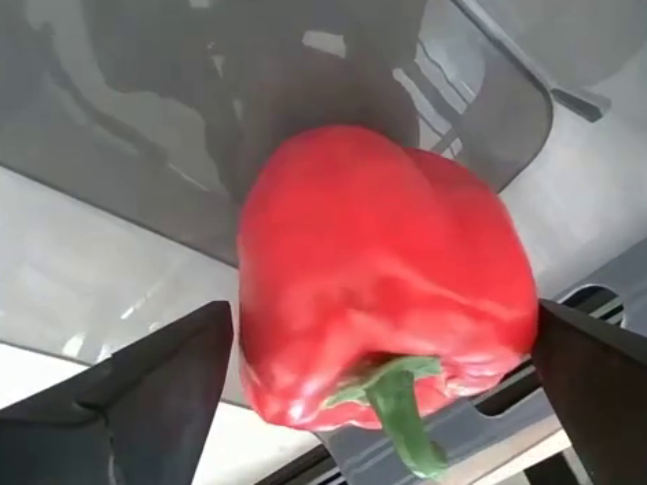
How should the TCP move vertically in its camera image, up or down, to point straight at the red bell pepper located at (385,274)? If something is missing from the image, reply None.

up

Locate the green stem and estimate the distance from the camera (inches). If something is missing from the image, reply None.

(397,414), 3.7 inches

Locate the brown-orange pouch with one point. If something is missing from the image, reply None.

None

